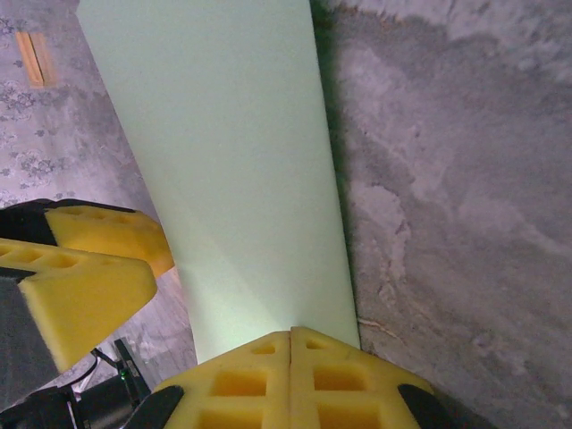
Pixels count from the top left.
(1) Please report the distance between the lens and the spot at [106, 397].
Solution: 0.431 m.
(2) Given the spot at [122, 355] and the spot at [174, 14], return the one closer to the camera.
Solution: Should be the spot at [174, 14].
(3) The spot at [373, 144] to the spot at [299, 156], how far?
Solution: 0.018 m
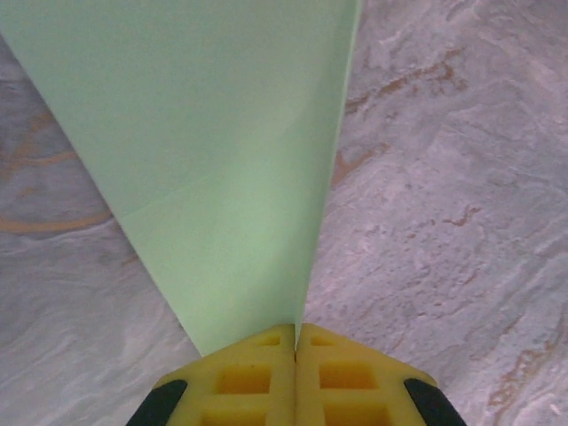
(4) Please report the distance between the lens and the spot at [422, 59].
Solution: 0.113 m.
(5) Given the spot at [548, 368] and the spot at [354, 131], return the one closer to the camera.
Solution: Should be the spot at [354, 131].
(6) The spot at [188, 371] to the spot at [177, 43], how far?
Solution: 0.077 m
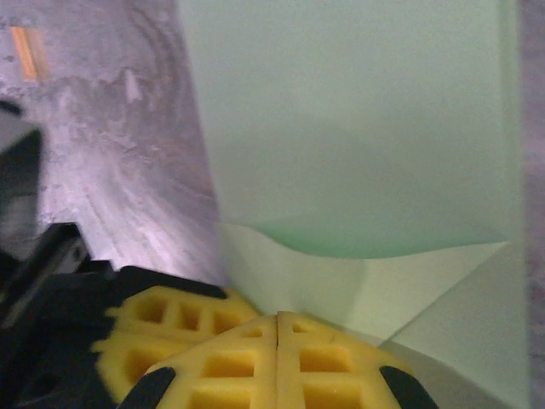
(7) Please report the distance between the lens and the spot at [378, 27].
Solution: 0.066 m.
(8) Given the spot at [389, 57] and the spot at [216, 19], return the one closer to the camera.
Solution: Should be the spot at [389, 57].
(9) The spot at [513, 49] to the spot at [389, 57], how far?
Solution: 0.021 m
